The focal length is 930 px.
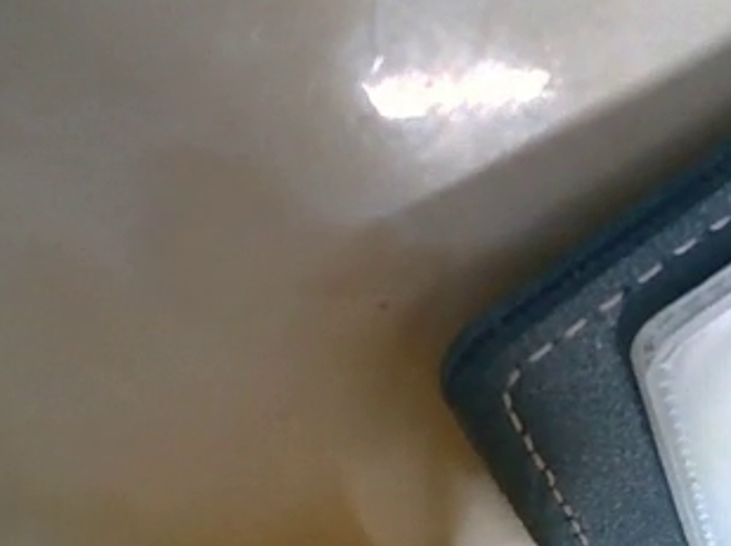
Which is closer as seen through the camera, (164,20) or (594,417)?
(164,20)

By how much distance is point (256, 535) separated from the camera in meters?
0.07

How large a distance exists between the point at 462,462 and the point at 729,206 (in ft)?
0.10

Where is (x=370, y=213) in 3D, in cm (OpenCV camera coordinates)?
(0.0, -0.4, 5.9)

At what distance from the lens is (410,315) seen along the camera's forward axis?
0.07 metres

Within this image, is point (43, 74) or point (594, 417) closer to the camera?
point (43, 74)

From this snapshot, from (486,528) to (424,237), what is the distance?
1.47 inches

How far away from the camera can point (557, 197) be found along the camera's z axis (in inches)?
2.52

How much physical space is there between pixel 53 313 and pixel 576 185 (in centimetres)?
3.5

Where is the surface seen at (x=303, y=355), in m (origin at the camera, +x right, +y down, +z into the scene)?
(-0.004, 0.006, 0.064)

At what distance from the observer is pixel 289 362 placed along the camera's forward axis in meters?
0.06

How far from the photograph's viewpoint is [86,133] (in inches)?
1.91

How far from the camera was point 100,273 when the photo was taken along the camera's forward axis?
5.4cm

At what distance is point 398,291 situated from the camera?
0.06 metres

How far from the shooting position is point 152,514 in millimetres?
68

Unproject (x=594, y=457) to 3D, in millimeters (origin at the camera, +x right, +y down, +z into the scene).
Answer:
(17, 14, 70)

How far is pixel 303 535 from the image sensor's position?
7.7 centimetres

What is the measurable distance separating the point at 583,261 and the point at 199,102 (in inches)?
1.09
